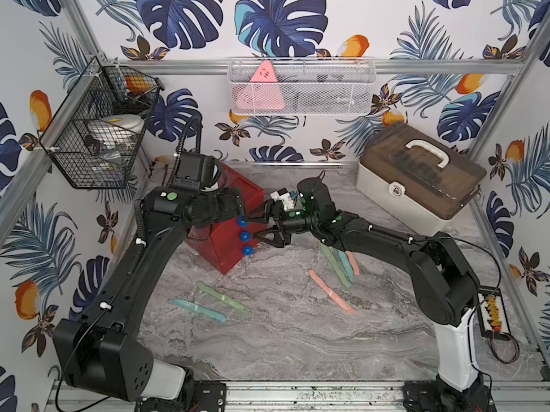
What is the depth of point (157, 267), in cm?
49.2
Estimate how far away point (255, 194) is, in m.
0.861
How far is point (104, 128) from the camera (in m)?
0.805
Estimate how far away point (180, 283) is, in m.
0.953
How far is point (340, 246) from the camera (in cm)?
70.5
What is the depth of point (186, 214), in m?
0.543
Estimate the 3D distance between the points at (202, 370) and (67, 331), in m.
0.475
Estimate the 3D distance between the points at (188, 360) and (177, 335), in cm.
6.9
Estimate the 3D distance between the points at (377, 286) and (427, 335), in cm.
17.0
